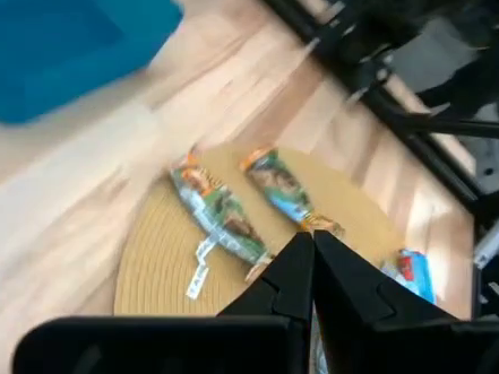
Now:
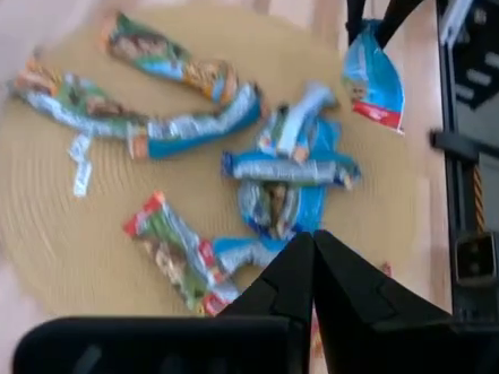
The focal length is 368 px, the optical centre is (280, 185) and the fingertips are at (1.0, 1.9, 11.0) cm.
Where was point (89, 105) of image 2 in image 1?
[227, 217]
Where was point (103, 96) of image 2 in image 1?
[242, 214]
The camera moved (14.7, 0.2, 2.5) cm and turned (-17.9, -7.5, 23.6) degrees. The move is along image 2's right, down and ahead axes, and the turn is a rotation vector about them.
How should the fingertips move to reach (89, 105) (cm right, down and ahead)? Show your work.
In image 1: (227, 217)
Lens distortion: small
Without the rotation = (227, 217) rotated by (17.9, 7.5, -23.6) degrees = (268, 113)
Parallax in x = 268 − 89 = 179 px
Pixels from centre = 268 − 280 = -12 px
Depth = (focal length × move right − pixels from centre × move ahead) / parallax = (368 × 14.7 − (-12) × 2.5) / 179 = (5409.6 − (-30)) / 179 = 5439.6 / 179 = 30.4 cm
Right of the camera ≈ -15.9 cm
Down from the camera ≈ -6.7 cm
Offset = (right, down, depth) − fingertips = (-15.9, -6.7, 30.4) − (1.0, 1.9, 11.0) = (-16.9, -8.6, 19.4) cm
Would the fingertips close on that exact spot? no
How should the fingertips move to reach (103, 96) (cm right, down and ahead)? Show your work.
In image 1: (242, 214)
Lens distortion: small
Without the rotation = (242, 214) rotated by (17.9, 7.5, -23.6) degrees = (280, 104)
Parallax in x = 280 − 103 = 177 px
Pixels from centre = 280 − 280 = 0 px
Depth = (focal length × move right − pixels from centre × move ahead) / parallax = (368 × 14.7 − 0 × 2.5) / 177 = (5409.6 − 0) / 177 = 5409.6 / 177 = 30.6 cm
Right of the camera ≈ -14.9 cm
Down from the camera ≈ -7.5 cm
Offset = (right, down, depth) − fingertips = (-14.9, -7.5, 30.6) − (1.0, 1.9, 11.0) = (-15.9, -9.4, 19.6) cm
Would the fingertips close on that exact spot? no
